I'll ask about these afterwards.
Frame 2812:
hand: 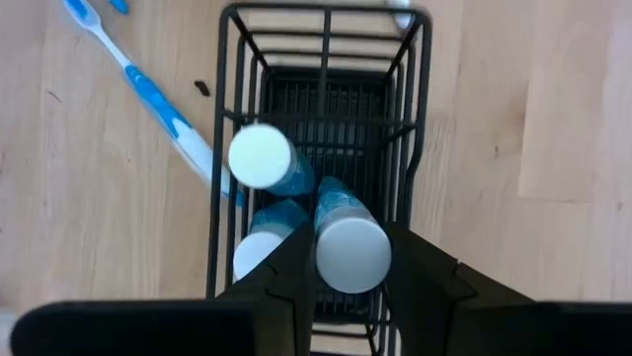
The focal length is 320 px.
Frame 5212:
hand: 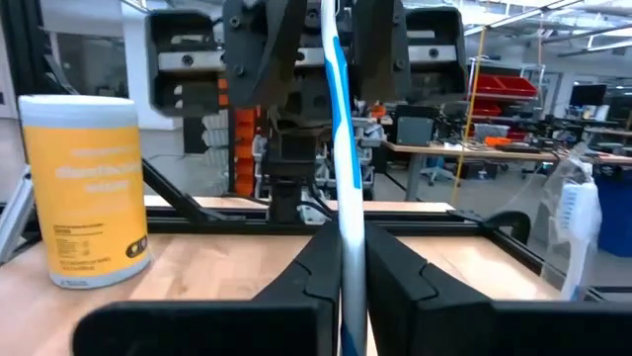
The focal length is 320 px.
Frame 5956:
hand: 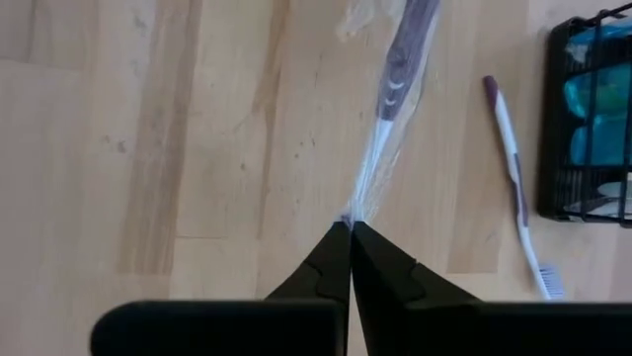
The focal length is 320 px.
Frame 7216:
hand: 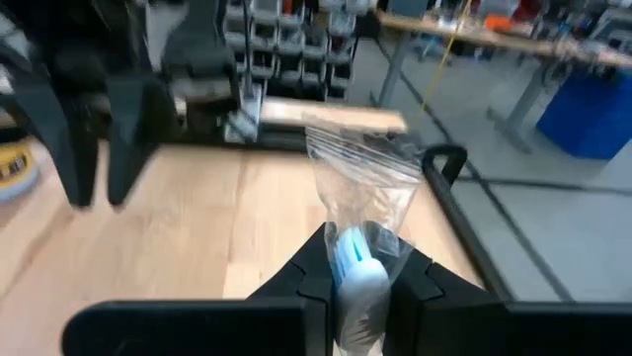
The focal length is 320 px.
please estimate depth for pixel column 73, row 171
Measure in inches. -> 6.9 inches
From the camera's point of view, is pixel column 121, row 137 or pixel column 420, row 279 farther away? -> Pixel column 121, row 137
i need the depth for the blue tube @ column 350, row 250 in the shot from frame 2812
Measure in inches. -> 3.5 inches
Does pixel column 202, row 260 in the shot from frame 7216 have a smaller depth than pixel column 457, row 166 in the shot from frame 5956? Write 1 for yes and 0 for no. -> 0
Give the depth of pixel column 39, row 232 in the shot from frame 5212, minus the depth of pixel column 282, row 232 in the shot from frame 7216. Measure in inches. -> 3.1 inches
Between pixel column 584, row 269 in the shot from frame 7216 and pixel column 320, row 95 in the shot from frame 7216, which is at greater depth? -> Pixel column 320, row 95 in the shot from frame 7216
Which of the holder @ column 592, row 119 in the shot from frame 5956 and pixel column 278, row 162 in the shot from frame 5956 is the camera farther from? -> The holder @ column 592, row 119 in the shot from frame 5956
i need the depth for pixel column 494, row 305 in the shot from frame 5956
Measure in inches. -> 1.4 inches
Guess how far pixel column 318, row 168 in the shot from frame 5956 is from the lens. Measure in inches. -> 7.7 inches
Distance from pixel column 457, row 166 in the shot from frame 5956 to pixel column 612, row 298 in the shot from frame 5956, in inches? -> 8.8 inches
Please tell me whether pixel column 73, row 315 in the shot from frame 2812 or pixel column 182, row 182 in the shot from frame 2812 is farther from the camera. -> Pixel column 182, row 182 in the shot from frame 2812
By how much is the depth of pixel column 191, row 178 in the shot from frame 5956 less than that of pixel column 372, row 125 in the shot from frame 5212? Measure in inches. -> 76.6 inches
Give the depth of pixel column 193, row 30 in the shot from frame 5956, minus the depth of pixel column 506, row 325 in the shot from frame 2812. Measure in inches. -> 4.9 inches
